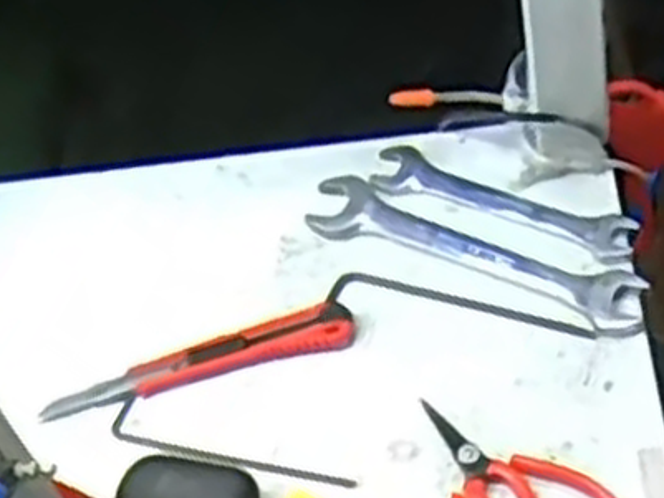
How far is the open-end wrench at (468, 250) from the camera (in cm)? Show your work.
Edges: (309, 214), (636, 322)
Actual size parallel to the image plane ≈ 18.2 cm
Size in pixels = √((636 - 309)² + (322 - 214)²) = 344 px
Focal length ≈ 1220 px
Distance from the camera = focal length × actual size / size in pixels = 1220 × 18.2 / 344 = 64.5 cm
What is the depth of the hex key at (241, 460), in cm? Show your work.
Edges: (120, 404), (353, 489)
Actual size parallel to the image plane ≈ 11.6 cm
Size in pixels = √((353 - 120)² + (489 - 404)²) = 248 px
Distance from the camera = focal length × actual size / size in pixels = 1220 × 11.6 / 248 = 57.1 cm
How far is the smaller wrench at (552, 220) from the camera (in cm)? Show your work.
Edges: (380, 156), (634, 237)
Actual size parallel to the image plane ≈ 14.6 cm
Size in pixels = √((634 - 380)² + (237 - 156)²) = 267 px
Distance from the camera = focal length × actual size / size in pixels = 1220 × 14.6 / 267 = 66.7 cm
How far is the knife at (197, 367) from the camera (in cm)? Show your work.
Edges: (49, 403), (355, 327)
Actual size parallel to the image plane ≈ 15.8 cm
Size in pixels = √((355 - 49)² + (403 - 327)²) = 315 px
Distance from the camera = focal length × actual size / size in pixels = 1220 × 15.8 / 315 = 61.2 cm
